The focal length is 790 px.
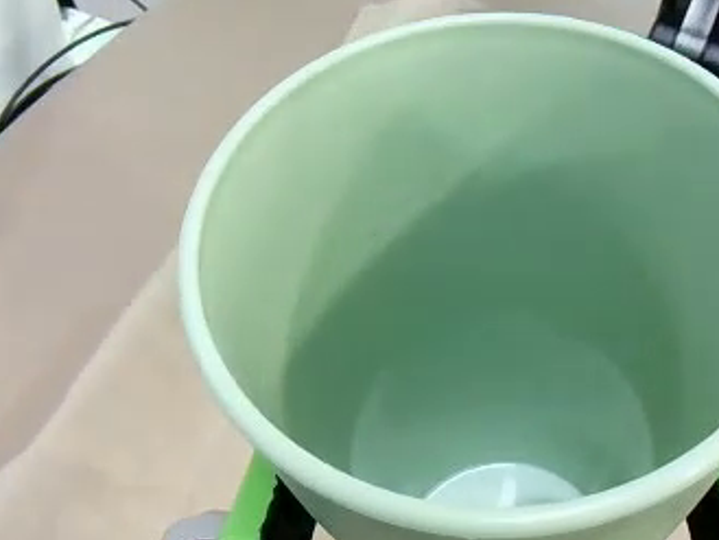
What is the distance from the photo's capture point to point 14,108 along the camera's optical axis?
55.7cm

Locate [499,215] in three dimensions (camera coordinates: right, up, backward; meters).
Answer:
(0.025, 0.010, -0.143)

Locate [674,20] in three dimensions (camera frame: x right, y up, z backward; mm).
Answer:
(96, 78, -224)

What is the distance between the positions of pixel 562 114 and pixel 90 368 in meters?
0.218

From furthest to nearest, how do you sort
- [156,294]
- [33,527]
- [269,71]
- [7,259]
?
[269,71] > [7,259] > [156,294] > [33,527]

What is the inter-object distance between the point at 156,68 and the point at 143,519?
0.267 m

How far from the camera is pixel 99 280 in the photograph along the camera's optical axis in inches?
13.54

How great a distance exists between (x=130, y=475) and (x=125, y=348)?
0.159ft

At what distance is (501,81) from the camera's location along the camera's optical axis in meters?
0.125

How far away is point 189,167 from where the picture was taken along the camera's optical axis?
1.277 feet

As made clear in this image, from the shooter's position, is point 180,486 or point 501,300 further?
point 180,486

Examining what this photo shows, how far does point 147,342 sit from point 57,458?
0.058m

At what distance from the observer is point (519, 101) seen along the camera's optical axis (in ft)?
0.416

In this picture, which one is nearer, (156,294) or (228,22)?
(156,294)

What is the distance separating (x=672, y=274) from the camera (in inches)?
5.03

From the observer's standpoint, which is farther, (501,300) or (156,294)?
(156,294)

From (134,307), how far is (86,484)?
72 mm

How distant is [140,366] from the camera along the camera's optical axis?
0.294 m

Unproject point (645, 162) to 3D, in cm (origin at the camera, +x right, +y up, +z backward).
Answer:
(4.6, 1.7, -12.1)

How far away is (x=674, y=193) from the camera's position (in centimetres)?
11.9

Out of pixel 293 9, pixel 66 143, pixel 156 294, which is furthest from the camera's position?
pixel 293 9

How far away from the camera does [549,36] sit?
0.382 ft

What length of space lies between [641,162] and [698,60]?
0.125 m
